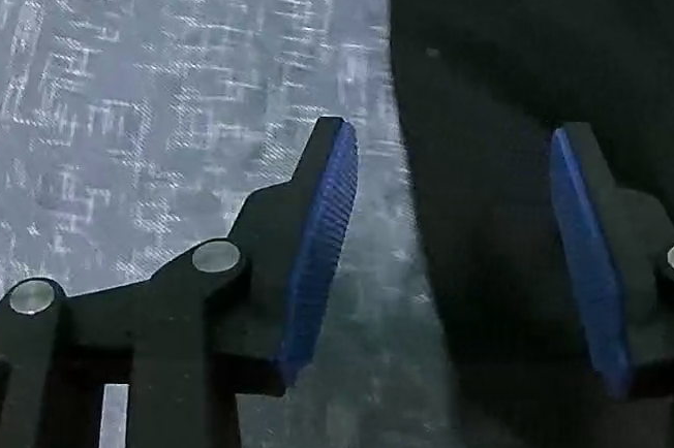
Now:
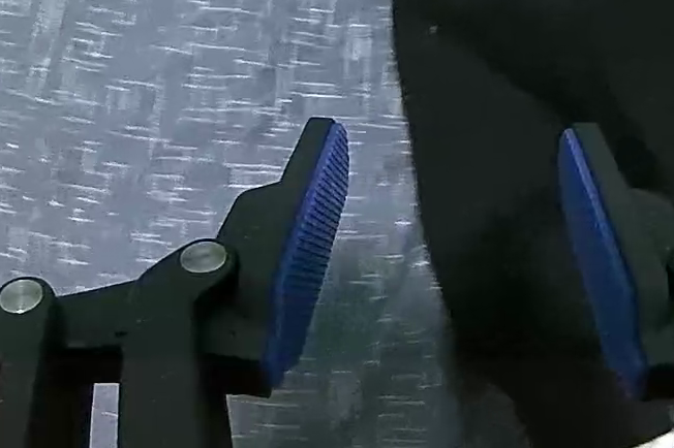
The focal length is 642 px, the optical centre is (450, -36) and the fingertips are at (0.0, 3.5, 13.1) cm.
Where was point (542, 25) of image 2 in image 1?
[545, 50]
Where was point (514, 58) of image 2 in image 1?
[516, 84]
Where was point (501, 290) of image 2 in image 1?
[503, 327]
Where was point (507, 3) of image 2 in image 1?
[509, 27]
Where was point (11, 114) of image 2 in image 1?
out of view
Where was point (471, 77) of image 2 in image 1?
[473, 105]
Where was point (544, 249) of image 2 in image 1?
[547, 290]
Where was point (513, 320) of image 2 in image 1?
[518, 359]
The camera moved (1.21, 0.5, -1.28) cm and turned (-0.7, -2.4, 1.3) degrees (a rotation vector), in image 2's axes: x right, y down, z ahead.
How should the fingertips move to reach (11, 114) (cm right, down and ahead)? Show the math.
In image 1: out of view, so can't triangulate
Estimated depth ~ 21.4 cm
Right of the camera ~ -18.1 cm
Down from the camera ~ 6.2 cm
Offset = (right, down, depth) - fingertips = (-18.1, 6.2, 21.4) - (0.0, 3.5, 13.1) = (-18.1, 2.7, 8.3) cm
Between the fingers? no
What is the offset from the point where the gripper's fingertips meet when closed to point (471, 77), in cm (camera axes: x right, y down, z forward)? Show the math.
In image 1: (473, 105)
Lens distortion: small
Corrected for the turn = (473, 105) rotated by (0.7, 2.4, -1.3) degrees = (503, 96)
Shift in x = 503 - 471 = 32 px
Pixels from centre = 503 - 450 = 53 px
Depth = (focal length * move right - pixels from centre * move ahead) / shift = (642 * 1.21 - 53 * (-1.28)) / 32 = (776.82 - (-67.84)) / 32 = 844.66 / 32 = 26.4 cm
Right of the camera = (x - centre x) * depth / focal length = (471 - 450) * 26.4 / 642 = 0.9 cm
Down from the camera = (y - centre y) * depth / focal length = (77 - (-36)) * 26.4 / 642 = 4.6 cm
Offset = (right, down, depth) - fingertips = (0.9, 4.6, 26.4) - (0.0, 3.5, 13.1) = (0.9, 1.1, 13.3) cm
Between the fingers? no
